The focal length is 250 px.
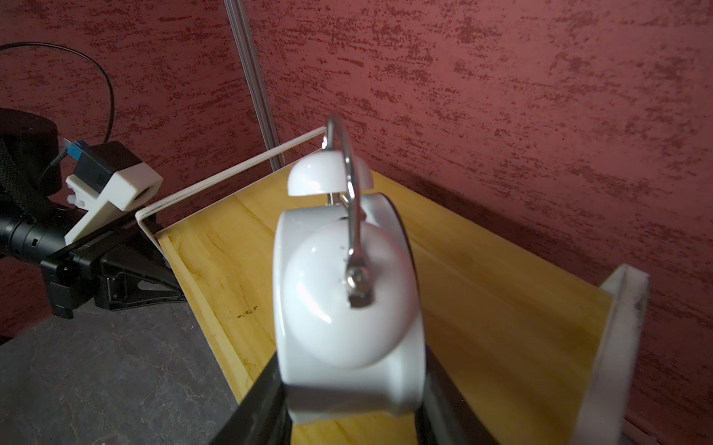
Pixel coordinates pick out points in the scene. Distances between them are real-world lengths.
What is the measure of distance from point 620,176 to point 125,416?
0.75 metres

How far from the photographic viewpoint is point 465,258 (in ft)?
0.61

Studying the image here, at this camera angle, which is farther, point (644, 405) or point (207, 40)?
point (207, 40)

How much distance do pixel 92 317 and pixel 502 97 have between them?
0.85 m

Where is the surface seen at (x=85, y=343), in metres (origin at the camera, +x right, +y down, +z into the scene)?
(-0.533, 0.236, 0.499)

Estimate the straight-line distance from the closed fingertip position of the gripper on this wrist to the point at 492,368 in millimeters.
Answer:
88

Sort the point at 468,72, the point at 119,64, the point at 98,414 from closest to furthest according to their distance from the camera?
the point at 468,72, the point at 98,414, the point at 119,64

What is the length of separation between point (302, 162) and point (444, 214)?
0.16 meters

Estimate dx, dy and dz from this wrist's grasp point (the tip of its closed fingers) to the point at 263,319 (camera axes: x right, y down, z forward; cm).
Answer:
(-5.8, 1.0, 6.7)

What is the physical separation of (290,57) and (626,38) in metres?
0.53

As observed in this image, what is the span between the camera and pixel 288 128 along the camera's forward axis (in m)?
0.71

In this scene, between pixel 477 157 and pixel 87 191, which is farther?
pixel 477 157

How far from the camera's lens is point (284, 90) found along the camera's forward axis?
2.067 ft

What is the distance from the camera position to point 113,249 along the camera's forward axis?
0.23m

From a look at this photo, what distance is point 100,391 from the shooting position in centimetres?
43.9

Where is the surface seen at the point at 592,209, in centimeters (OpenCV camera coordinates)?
(27.9, -0.9, 29.0)

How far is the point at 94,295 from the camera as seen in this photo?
23.9cm

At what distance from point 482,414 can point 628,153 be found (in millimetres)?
284

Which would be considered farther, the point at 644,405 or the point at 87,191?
the point at 644,405

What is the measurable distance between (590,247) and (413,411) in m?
0.36

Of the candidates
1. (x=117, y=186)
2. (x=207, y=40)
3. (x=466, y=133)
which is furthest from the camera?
(x=207, y=40)

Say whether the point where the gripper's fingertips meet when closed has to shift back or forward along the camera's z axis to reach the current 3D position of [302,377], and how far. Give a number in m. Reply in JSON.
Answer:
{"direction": "back", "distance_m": 0.023}

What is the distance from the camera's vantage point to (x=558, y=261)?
1.139 feet

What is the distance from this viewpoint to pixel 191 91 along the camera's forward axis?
1.975 ft

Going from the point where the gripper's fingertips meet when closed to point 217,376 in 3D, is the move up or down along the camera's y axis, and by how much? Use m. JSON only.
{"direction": "down", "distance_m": 0.215}

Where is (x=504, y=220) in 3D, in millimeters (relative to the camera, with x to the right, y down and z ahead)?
(228, 3, 375)

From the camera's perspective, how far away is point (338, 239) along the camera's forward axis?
0.238 feet
